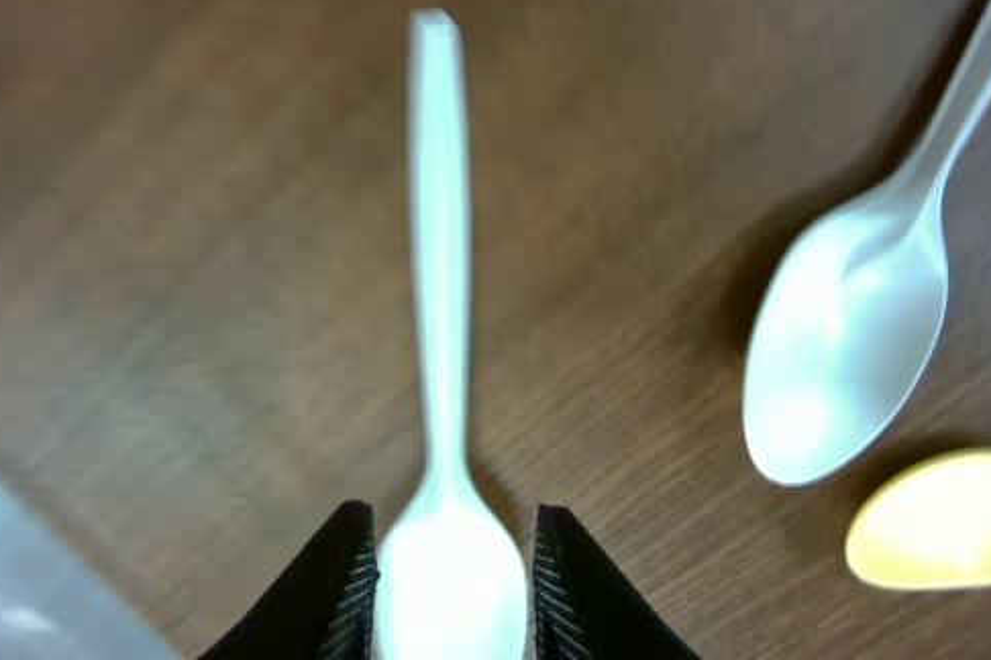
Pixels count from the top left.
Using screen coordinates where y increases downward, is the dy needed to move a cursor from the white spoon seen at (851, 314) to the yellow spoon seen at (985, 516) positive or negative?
positive
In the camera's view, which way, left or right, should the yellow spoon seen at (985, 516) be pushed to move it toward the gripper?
left
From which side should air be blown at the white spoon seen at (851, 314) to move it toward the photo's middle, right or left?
right
